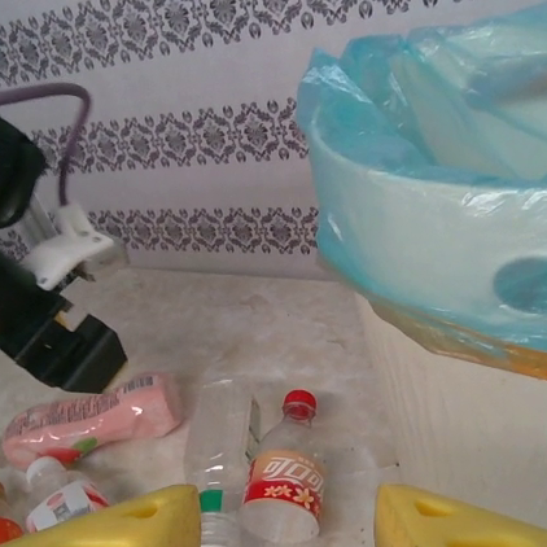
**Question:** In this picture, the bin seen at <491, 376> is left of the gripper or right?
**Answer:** Right.

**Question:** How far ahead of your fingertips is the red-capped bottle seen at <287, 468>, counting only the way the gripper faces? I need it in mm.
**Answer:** Roughly 233 mm.

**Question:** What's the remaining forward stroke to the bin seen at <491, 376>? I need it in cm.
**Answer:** Roughly 12.8 cm.

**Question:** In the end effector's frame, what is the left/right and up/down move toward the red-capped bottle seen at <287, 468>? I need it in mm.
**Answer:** Right 3 mm and down 203 mm.

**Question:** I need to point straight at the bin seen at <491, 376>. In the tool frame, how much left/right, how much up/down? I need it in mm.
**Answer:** Right 95 mm and down 53 mm.

